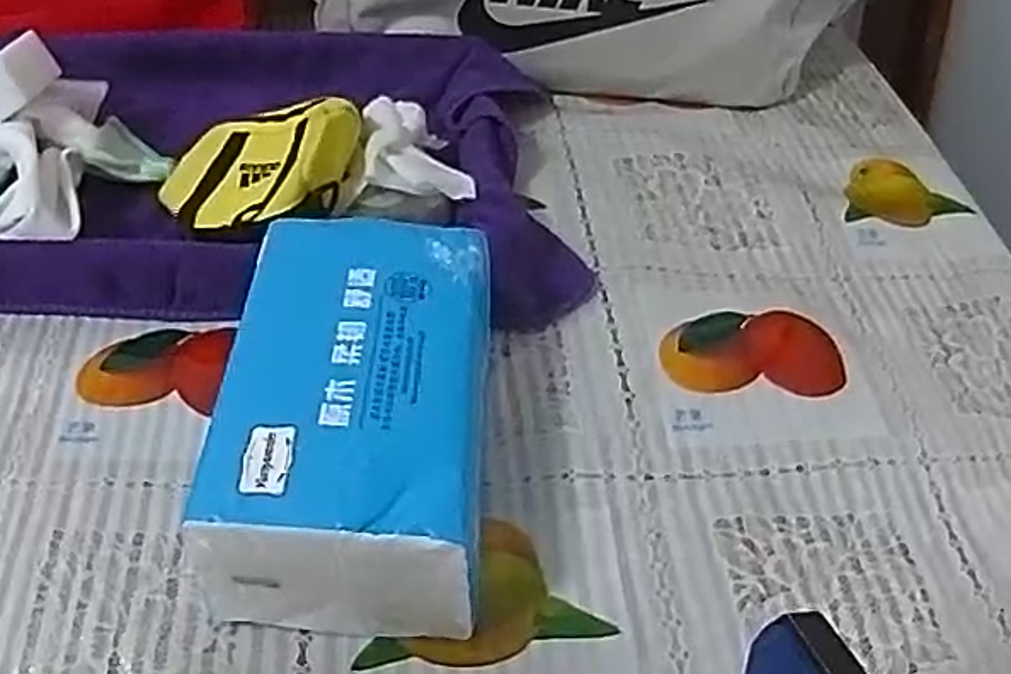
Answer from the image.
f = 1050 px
Moving the blue tissue pack toward the yellow pouch: up or down, as seen in the picture?
Answer: up
When the purple cloth tray at (62, 281) is moved to the blue tissue pack, does it go right or left in the photo?
Answer: right
Which side of the image would the purple cloth tray at (62, 281) move toward on its way to the yellow pouch, the left or the right?
Answer: right
If the fingers spread to 200 millimeters, is the blue tissue pack narrow enough for them? (yes/no)
Answer: yes
To get the blue tissue pack to the purple cloth tray at (62, 281), which way does it have to go in the frame: down or up?
Answer: up
depth check: moving the blue tissue pack to the yellow pouch, does it go closer to the camera or farther from it?
Answer: farther
